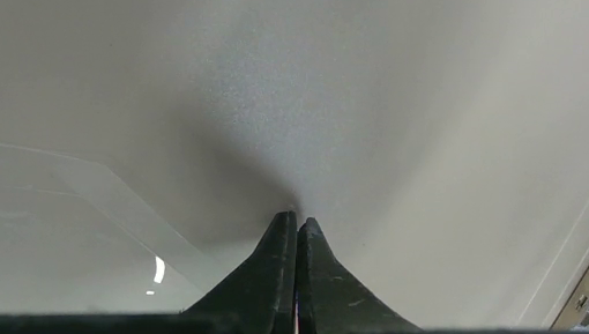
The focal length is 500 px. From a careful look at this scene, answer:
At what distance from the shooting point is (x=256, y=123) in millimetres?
136

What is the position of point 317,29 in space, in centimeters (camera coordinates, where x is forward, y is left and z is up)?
(13.2, -0.6, 3.6)

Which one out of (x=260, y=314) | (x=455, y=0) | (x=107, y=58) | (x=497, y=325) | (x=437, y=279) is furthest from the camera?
(x=497, y=325)

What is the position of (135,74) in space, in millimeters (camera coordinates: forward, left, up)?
(118, 38, 22)

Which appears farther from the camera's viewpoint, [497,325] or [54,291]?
[497,325]

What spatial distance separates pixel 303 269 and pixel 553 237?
16.0cm

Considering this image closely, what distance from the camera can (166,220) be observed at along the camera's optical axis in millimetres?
137

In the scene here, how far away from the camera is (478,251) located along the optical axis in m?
0.199

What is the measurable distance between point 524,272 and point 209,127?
0.162 m

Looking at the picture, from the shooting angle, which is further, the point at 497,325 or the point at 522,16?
the point at 497,325

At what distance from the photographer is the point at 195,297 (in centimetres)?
15.1

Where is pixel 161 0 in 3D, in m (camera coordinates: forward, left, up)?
(0.113, 0.031, 0.038)

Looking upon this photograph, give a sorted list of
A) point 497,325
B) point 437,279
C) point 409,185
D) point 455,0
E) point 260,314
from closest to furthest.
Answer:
point 260,314, point 455,0, point 409,185, point 437,279, point 497,325

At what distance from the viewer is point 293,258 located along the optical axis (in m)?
0.111

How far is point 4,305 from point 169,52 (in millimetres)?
78

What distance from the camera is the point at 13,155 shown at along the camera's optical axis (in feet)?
0.373

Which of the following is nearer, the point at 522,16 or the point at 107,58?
the point at 107,58

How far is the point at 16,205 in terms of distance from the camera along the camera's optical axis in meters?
0.118

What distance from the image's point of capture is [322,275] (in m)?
0.097

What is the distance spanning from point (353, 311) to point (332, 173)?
76 mm

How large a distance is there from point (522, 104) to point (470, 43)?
3.7 cm

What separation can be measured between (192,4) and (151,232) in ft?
0.202

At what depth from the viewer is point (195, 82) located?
0.408ft
